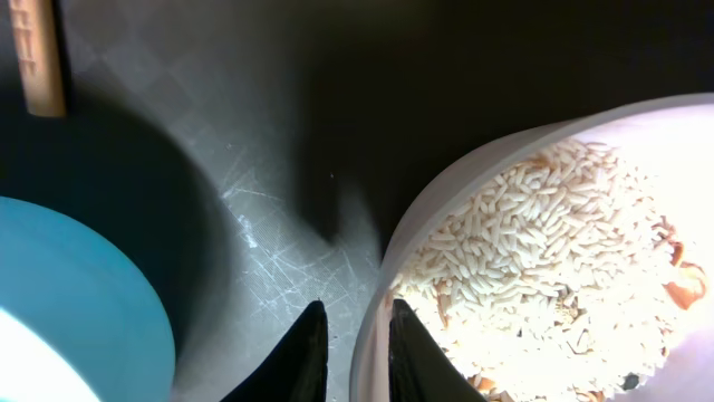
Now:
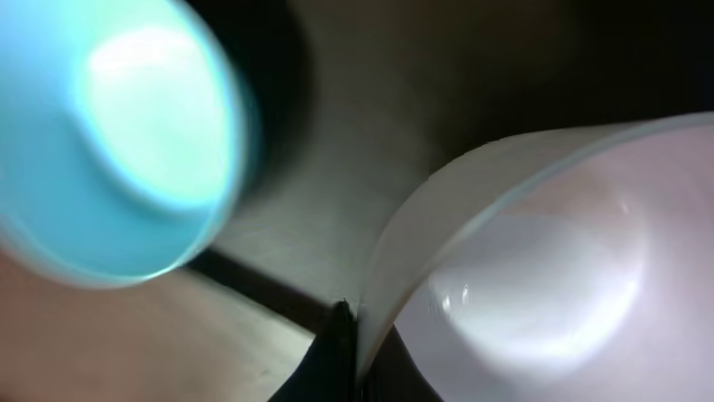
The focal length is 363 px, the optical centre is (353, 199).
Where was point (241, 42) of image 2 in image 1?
[100, 187]
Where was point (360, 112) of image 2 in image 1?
[303, 235]
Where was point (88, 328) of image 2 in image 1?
out of view
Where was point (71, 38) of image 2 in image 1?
out of view
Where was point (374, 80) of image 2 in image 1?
[308, 191]
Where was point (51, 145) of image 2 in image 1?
out of view
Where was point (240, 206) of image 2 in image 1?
[183, 384]
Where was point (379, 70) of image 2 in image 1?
[312, 176]
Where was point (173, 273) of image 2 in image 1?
out of view
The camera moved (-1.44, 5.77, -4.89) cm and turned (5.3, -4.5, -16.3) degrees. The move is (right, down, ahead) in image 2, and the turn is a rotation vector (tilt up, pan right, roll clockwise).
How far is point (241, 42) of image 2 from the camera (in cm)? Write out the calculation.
In image 1: (100, 187)
Lens distortion: small
Corrected for the turn = (100, 187) rotated by (-5.3, 4.5, 16.3) degrees = (150, 157)
Shift in y = 157 - 42 = 115 px
Pixels from centre = 157 - 199 = -42 px
Depth = (focal length · move down - pixels from centre · move ahead) / shift = (363 · 5.77 - (-42) · (-4.89)) / 115 = (2094.51 - 205.38) / 115 = 1889.13 / 115 = 16.4 cm
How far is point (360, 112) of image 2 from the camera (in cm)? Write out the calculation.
In image 1: (303, 235)
Lens distortion: small
Corrected for the turn = (303, 235) rotated by (-5.3, 4.5, 16.3) degrees = (318, 257)
Shift in y = 257 - 112 = 145 px
Pixels from centre = 257 - 199 = 58 px
Depth = (focal length · move down - pixels from centre · move ahead) / shift = (363 · 5.77 - 58 · (-4.89)) / 145 = (2094.51 - (-283.62)) / 145 = 2378.13 / 145 = 16.4 cm
